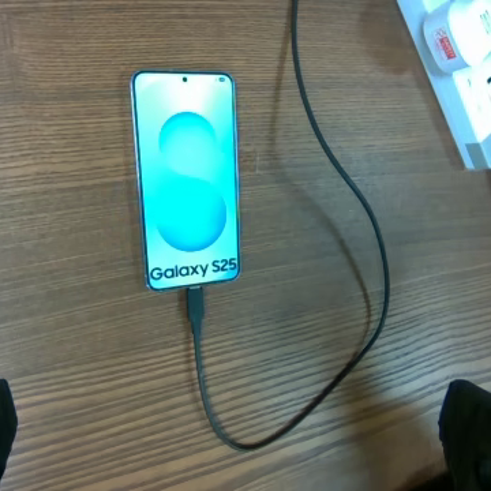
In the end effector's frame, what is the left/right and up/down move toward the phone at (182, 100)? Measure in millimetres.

You'd move 33 mm left and 31 mm up.

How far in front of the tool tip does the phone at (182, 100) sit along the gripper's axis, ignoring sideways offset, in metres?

0.234 m or so.

